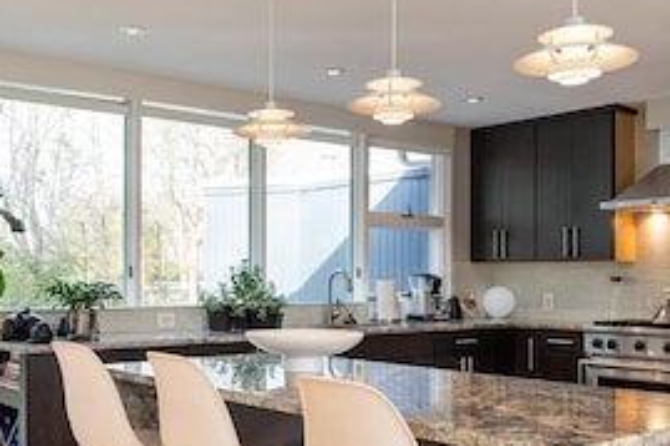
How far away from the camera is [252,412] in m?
2.88

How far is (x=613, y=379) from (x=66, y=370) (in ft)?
13.9

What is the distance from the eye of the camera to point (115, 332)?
4.92 meters

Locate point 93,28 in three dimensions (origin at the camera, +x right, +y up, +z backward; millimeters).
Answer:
(-1205, 957, -4210)

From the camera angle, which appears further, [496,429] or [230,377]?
[230,377]

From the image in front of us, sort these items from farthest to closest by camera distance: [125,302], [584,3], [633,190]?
[633,190], [125,302], [584,3]

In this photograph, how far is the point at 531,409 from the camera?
7.13ft

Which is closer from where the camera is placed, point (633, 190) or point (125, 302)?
point (125, 302)

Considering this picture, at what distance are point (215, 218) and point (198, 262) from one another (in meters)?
0.35

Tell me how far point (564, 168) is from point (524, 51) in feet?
6.58

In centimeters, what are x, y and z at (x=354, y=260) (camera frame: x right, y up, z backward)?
(13, -29, -647)

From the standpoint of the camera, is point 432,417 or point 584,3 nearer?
point 432,417

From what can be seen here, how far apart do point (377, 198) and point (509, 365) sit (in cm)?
162

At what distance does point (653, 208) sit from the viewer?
6209mm

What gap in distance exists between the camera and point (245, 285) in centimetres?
545

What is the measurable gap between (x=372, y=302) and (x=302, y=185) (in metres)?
1.04

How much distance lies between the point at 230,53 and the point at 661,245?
140 inches

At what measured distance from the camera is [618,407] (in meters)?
2.24

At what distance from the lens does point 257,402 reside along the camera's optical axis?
235cm

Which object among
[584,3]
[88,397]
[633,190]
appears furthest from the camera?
[633,190]

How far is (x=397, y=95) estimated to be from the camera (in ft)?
9.11

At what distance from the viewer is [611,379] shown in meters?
5.96

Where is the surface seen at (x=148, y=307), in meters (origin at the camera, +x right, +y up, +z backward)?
(-1.17, -0.53, -5.18)
